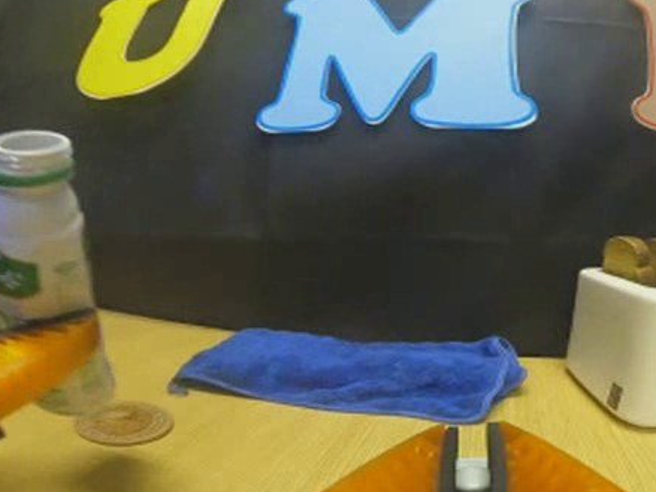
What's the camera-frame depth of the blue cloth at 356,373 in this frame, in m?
0.46 m.
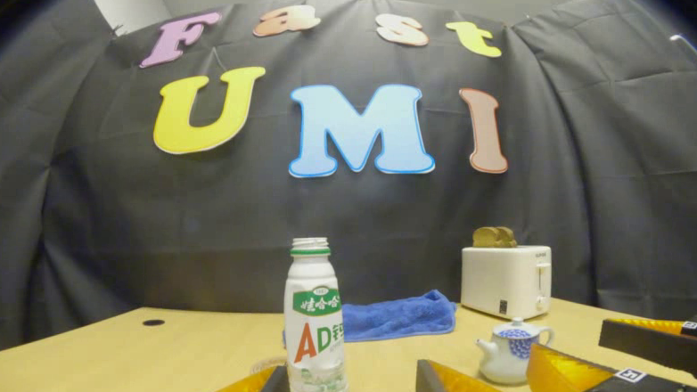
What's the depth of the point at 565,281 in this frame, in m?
0.60 m.
